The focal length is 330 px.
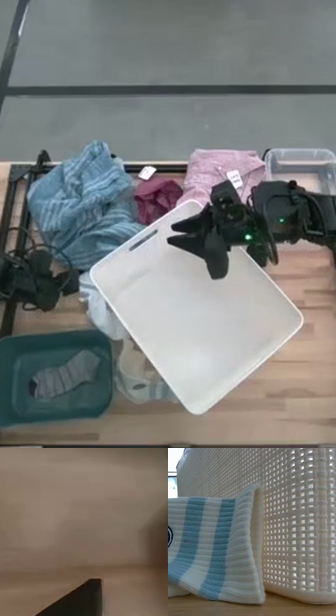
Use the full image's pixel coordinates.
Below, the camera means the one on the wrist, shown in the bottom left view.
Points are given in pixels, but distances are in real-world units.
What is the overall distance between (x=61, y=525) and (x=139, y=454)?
34mm

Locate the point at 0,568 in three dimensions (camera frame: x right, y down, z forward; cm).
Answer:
(-2.3, 1.0, 9.7)

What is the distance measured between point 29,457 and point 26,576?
3.4cm

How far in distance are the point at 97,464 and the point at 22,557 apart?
0.035 meters

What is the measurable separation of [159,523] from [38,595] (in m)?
0.046

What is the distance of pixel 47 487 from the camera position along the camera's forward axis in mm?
98

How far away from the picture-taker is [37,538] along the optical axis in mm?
99

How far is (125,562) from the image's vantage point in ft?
0.358

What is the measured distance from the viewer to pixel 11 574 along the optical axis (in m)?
0.098

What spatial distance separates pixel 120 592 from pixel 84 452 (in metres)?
0.046

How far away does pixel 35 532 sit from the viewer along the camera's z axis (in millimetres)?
99

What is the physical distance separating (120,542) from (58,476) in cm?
2.9

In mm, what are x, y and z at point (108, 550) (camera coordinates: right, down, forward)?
(8, 6, 107)

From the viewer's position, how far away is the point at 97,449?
4.00 inches

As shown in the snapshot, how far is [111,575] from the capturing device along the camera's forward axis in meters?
0.108

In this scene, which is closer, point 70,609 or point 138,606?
point 70,609

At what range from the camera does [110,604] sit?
109 mm

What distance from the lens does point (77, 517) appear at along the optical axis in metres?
0.102

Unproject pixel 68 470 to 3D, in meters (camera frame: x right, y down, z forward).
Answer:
(-0.004, -0.018, 0.100)
